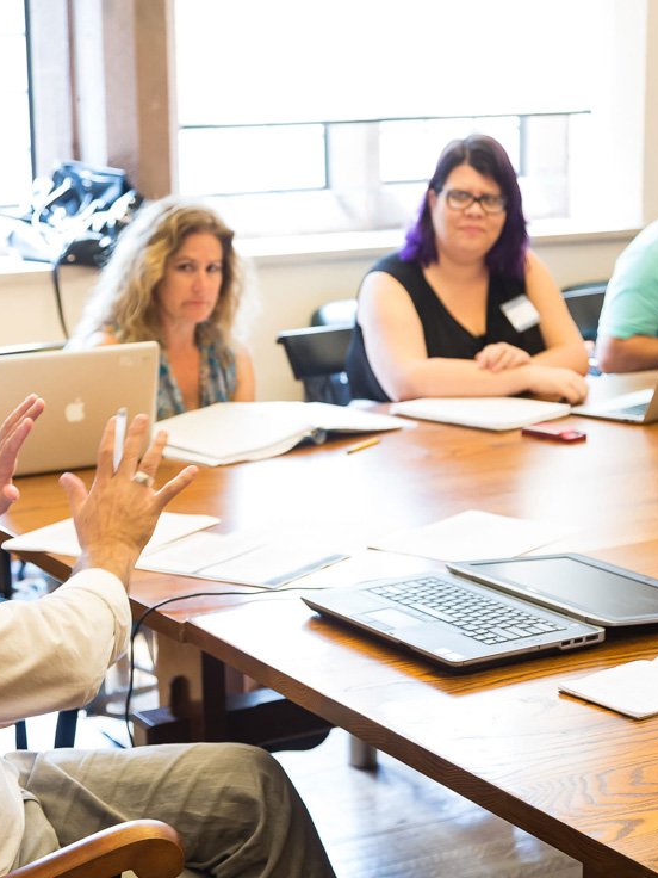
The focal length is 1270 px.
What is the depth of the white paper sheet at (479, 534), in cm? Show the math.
Edges: (370, 546), (566, 530)
Real span parallel to the image plane ≈ 31.0 cm
Apparent span = sqrt((566 - 370)^2 + (546 - 530)^2) = 197 px
Depth = focal length * real span / apparent span = 1270 * 31.0 / 197 = 199.8 cm
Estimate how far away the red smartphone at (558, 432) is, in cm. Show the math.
Edges: (521, 429), (586, 435)
Real span parallel to the image plane ≈ 13.9 cm
Apparent span = sqrt((586 - 521)^2 + (435 - 429)^2) = 65 px
Depth = focal length * real span / apparent span = 1270 * 13.9 / 65 = 271.6 cm
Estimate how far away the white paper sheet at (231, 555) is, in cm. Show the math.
Edges: (139, 559), (344, 558)
Real span parallel to the image plane ≈ 31.4 cm
Apparent span = sqrt((344 - 139)^2 + (559 - 558)^2) = 205 px
Depth = focal length * real span / apparent span = 1270 * 31.4 / 205 = 194.5 cm
